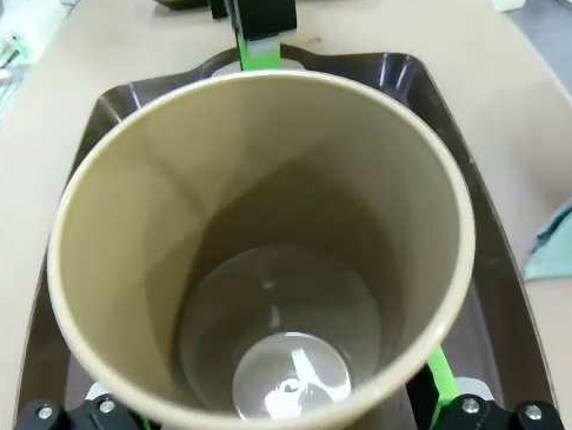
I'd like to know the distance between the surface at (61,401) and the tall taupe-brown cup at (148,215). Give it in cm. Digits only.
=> 17
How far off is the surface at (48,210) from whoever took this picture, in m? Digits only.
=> 0.31
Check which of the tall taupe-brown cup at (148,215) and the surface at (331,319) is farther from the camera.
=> surface at (331,319)
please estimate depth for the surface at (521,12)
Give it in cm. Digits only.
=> 211
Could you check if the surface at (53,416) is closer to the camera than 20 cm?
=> yes
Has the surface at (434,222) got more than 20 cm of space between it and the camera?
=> no
